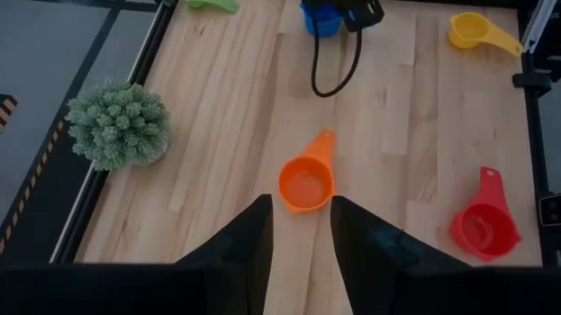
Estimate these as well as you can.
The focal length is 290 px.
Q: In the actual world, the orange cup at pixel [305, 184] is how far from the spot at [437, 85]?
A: approximately 31.4cm
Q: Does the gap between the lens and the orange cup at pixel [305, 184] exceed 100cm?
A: no
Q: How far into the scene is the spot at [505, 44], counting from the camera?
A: approximately 53.2cm
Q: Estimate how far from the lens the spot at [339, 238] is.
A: approximately 9.5cm
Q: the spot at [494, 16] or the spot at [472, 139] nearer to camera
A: the spot at [472, 139]
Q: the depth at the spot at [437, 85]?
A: approximately 54.3cm
